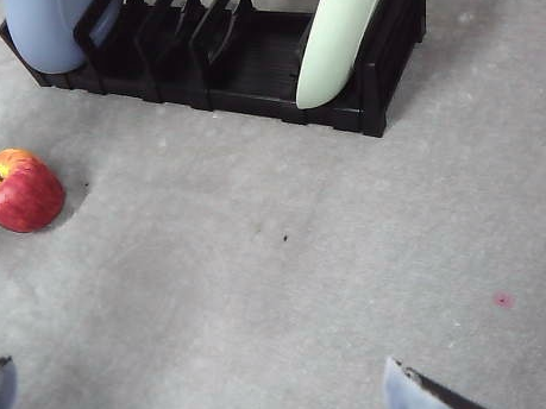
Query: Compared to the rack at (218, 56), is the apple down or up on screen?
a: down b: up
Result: a
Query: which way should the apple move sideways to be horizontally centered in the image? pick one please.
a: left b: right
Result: b
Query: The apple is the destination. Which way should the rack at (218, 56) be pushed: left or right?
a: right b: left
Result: b
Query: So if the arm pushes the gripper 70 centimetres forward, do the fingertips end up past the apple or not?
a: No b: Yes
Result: b
